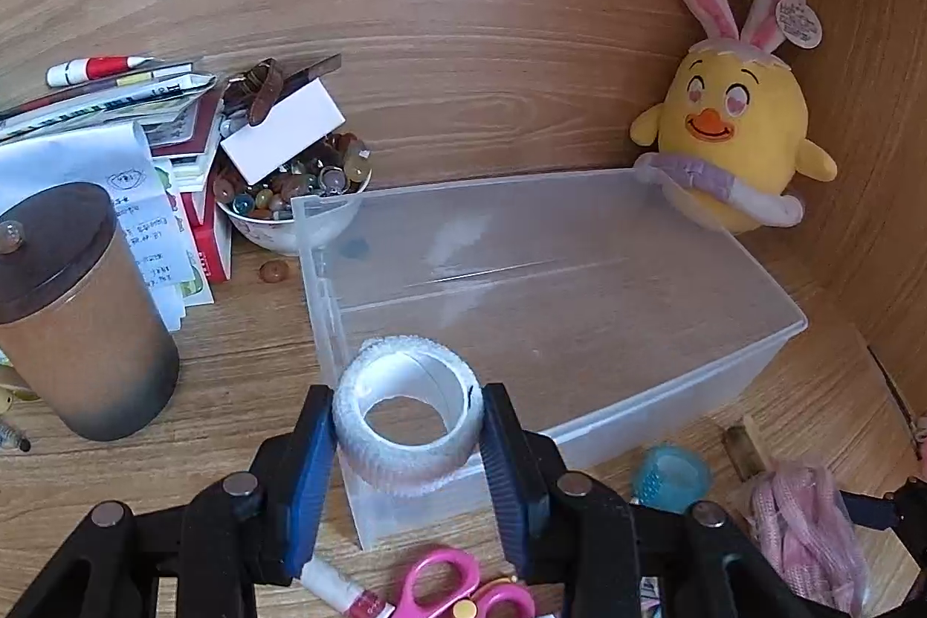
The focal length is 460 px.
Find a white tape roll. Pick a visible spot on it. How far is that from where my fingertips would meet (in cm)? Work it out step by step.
Where the fingertips would meet: at (407, 402), depth: about 13.1 cm
White tape roll: at (415, 367), depth: about 12.4 cm
Ahead = object depth - fingertip depth = 12.4 - 13.1 = -0.7 cm
Right of the fingertips: about 0.2 cm
Down from the fingertips: about -1.2 cm
Total distance = sqrt(ahead^2 + right^2 + down^2) = sqrt((-0.7)^2 + 0.2^2 + (-1.2)^2) = 1.4 cm
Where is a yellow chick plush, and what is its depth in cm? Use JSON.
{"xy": [728, 126], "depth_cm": 29.1}
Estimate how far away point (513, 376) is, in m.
0.25
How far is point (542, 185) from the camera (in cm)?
27.0
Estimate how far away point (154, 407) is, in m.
0.21
